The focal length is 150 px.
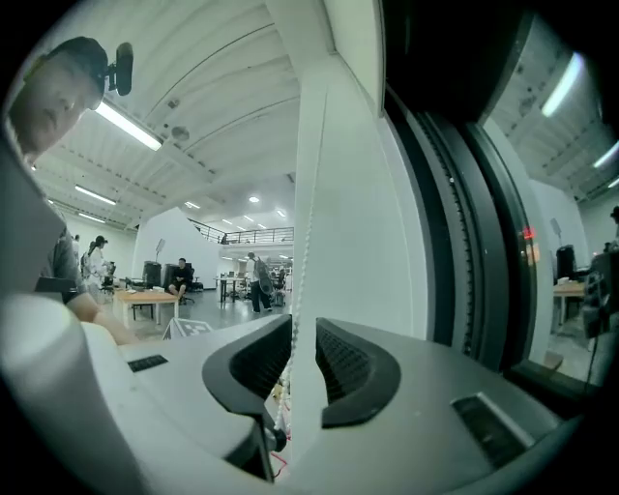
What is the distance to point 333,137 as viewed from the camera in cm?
31.5

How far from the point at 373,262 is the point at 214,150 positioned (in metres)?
2.234

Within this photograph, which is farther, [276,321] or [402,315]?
[402,315]

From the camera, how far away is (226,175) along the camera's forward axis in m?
1.902

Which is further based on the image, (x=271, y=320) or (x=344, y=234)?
(x=344, y=234)

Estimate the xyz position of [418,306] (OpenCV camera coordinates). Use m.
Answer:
(0.189, 0.101, 0.200)

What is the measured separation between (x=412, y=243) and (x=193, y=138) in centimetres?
226.4

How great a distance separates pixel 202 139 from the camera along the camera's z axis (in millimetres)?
1304

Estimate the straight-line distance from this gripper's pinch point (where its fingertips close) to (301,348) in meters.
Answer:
0.199

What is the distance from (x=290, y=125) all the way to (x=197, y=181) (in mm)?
1816

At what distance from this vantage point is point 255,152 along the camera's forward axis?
5.344 ft

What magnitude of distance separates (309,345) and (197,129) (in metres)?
2.141

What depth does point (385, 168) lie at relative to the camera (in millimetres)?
261

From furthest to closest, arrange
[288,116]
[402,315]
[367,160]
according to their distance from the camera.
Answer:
[288,116] → [367,160] → [402,315]

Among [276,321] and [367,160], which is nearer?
[276,321]

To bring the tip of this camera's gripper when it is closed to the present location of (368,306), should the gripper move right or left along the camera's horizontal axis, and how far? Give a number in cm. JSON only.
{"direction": "right", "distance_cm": 11.5}

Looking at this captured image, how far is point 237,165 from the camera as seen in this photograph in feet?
6.082

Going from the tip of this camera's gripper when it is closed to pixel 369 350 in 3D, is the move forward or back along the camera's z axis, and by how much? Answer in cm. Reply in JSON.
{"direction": "back", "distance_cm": 5.0}

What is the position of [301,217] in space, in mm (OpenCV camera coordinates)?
(-10, -62, 299)

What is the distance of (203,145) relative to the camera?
4.596 feet

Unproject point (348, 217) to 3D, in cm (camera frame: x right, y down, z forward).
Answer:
(8.2, -5.7, 26.9)

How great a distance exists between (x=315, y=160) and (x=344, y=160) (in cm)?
6.8

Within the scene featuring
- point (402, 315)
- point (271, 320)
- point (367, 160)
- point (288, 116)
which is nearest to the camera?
point (271, 320)

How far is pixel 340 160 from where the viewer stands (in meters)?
0.297

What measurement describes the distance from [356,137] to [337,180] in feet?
0.444

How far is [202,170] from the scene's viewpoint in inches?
70.55

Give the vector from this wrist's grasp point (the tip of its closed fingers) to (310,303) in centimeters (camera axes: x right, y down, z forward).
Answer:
(1.6, 5.1, 15.4)
